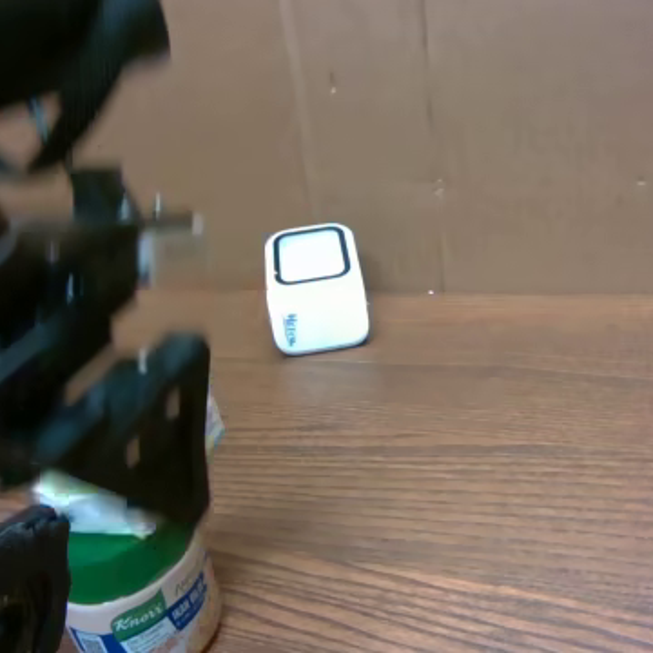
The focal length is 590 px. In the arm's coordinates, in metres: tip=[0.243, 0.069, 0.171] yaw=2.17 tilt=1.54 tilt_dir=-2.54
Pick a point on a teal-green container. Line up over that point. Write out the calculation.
Teal-green container: pixel (144, 581)
Going straight down, the gripper lands: below the image
Error right in the image ≈ -0.116 m
Error up in the image ≈ 0.103 m
Image right, in the arm's axes = (cos(yaw), sin(yaw)) = (cos(2.17), sin(2.17)) = (-0.564, 0.826)
Image up, in the arm's axes = (-sin(yaw), cos(yaw)) = (-0.826, -0.564)
Move = error right · image right + error up · image up = -0.116 · (-0.564, 0.826) + 0.103 · (-0.826, -0.564) = (-0.020, -0.154) m
Target = tip + move = (0.243, 0.069) + (-0.020, -0.154) = (0.223, -0.085) m
Distance to move = √((-0.020)² + (-0.154)²) = 0.155 m
Lined up already (within 0.02 m)? 0.155 ≥ 0.02, so no
